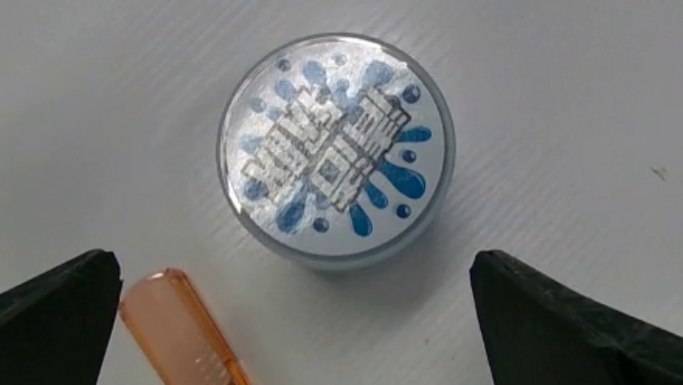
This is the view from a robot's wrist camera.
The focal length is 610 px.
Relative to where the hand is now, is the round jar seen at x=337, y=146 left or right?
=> right
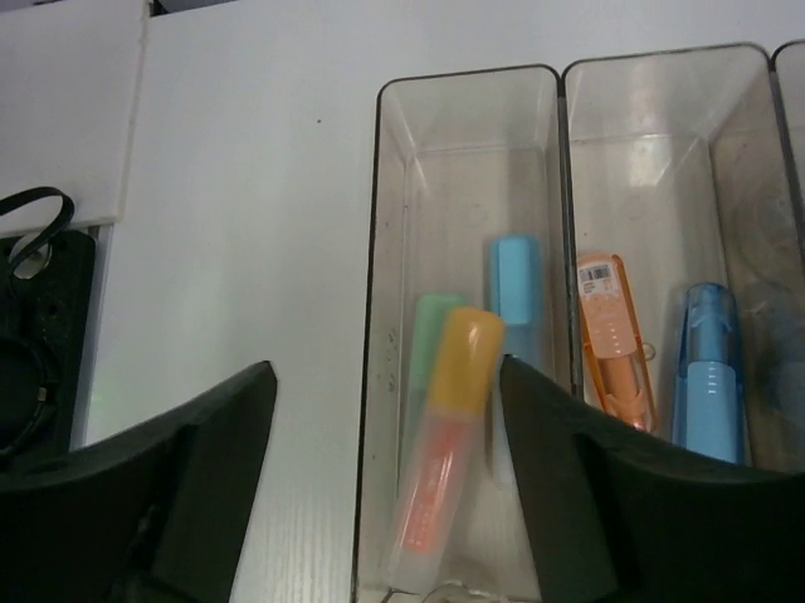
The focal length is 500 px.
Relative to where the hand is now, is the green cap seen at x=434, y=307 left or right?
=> right
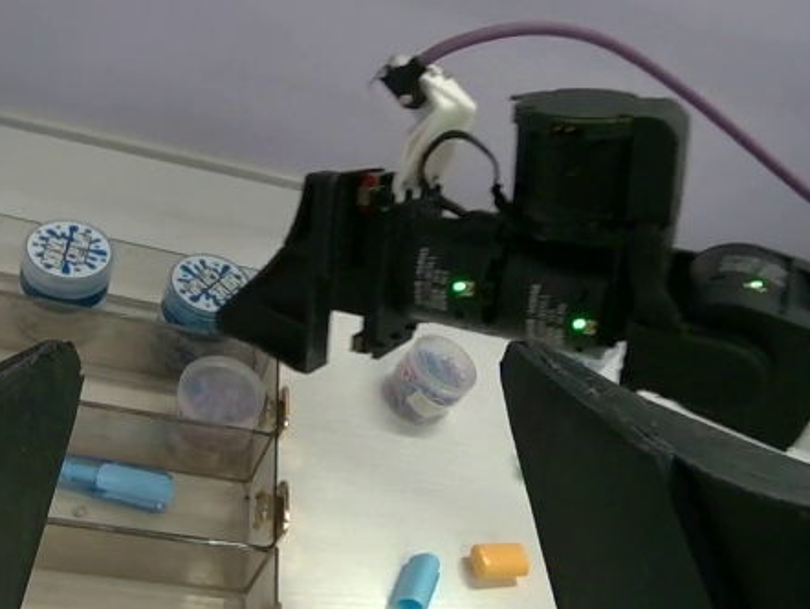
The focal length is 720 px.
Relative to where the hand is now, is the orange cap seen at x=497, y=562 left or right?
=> right
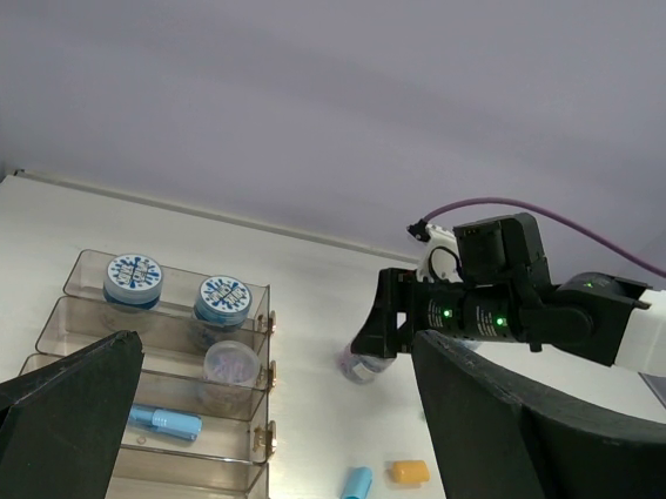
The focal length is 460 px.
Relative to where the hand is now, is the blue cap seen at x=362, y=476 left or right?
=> right
